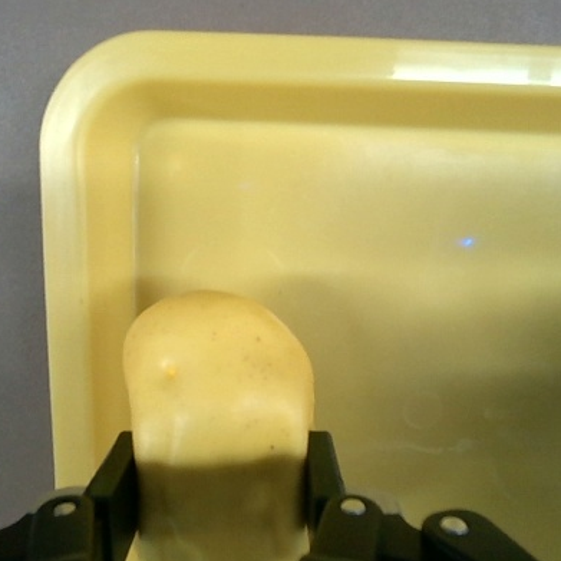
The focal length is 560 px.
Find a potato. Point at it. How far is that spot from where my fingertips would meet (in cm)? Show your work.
Where the fingertips would meet: pixel (224, 486), depth ≈ 16.4 cm
Potato: pixel (220, 413), depth ≈ 13.3 cm
Forward = object depth - fingertip depth = 13.3 - 16.4 = -3.1 cm
Right of the fingertips ≈ 0.1 cm
Down from the fingertips ≈ -2.9 cm
Total distance = sqrt(forward^2 + right^2 + down^2) = sqrt((-3.1)^2 + 0.1^2 + (-2.9)^2) = 4.2 cm
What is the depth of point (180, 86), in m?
0.190
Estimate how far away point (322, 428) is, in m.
0.232
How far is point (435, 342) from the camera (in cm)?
22.4
